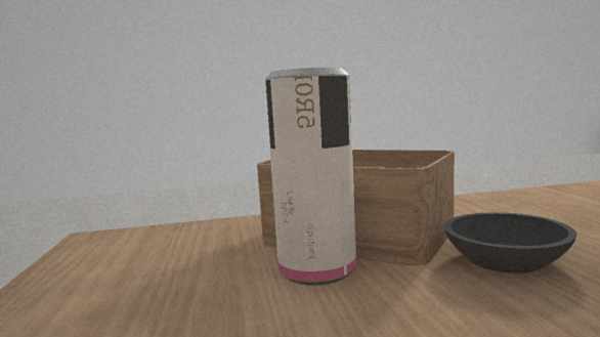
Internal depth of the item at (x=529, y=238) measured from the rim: 19 mm
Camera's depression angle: 9°
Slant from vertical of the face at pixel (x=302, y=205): 0°
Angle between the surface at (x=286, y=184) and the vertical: 0°
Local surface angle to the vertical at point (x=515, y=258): 33°
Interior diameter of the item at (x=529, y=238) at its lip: 75 mm
